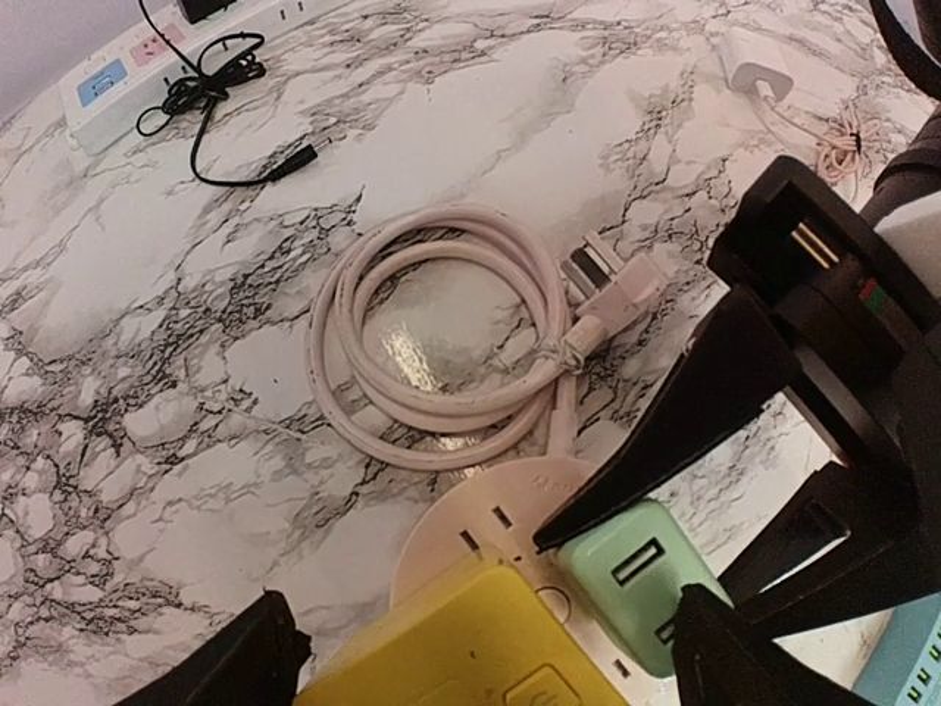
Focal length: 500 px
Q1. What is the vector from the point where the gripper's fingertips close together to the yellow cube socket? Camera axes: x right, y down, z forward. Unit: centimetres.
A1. [-0.2, 0.1, -0.5]

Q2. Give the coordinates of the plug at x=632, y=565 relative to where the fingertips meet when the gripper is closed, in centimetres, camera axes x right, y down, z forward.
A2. [3.2, -1.0, 0.5]

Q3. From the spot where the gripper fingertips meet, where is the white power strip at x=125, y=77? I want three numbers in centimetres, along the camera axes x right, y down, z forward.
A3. [-21.4, -22.5, 11.9]

